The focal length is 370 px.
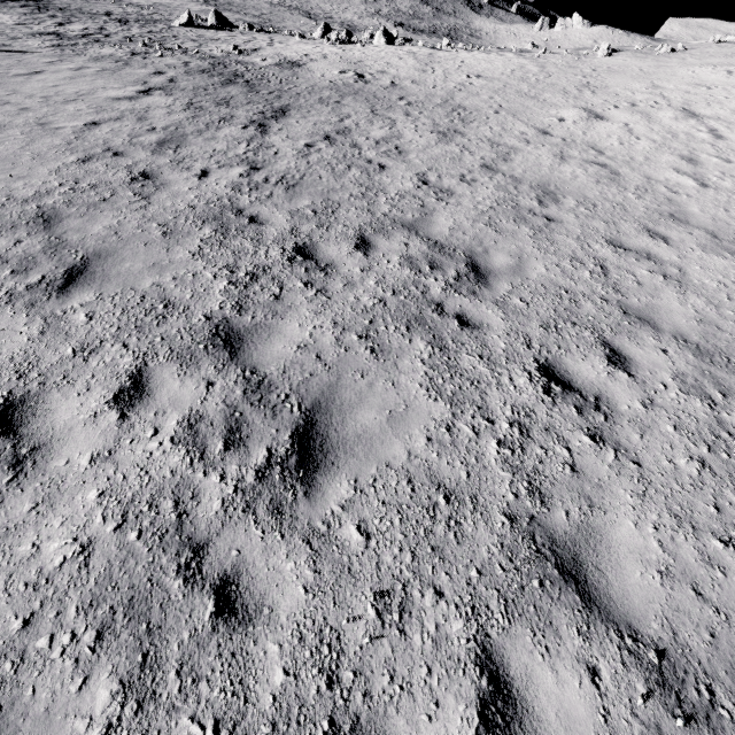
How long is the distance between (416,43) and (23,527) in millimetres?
65548

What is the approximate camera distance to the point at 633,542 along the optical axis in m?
3.29

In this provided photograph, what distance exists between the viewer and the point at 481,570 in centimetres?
304

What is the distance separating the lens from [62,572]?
2723 millimetres

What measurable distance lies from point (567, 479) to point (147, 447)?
4.07 m

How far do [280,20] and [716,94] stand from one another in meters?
57.4

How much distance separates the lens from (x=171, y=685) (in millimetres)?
2406

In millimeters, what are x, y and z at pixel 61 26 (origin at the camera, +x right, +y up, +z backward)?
(-19194, 21354, -23047)

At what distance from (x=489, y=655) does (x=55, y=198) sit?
8760mm

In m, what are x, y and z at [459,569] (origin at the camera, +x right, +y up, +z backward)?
(0.76, -1.66, -3.03)

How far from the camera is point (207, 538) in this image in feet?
9.80

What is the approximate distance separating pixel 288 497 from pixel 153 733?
1606 millimetres

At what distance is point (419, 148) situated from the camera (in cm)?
1004

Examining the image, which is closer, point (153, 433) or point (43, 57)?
point (153, 433)

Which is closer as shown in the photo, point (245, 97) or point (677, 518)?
point (677, 518)

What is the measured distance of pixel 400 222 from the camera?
22.9 feet

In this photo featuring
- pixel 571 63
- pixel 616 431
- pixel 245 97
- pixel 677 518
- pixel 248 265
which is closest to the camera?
pixel 677 518

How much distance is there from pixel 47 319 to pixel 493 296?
5832 millimetres

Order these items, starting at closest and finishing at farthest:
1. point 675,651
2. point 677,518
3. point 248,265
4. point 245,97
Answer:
1. point 675,651
2. point 677,518
3. point 248,265
4. point 245,97

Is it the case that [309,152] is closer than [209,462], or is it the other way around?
[209,462]

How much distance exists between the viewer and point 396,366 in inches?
175

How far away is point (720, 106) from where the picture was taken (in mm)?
12812

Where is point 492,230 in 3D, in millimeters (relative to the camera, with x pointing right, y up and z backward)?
(2367, 2607, -6980)
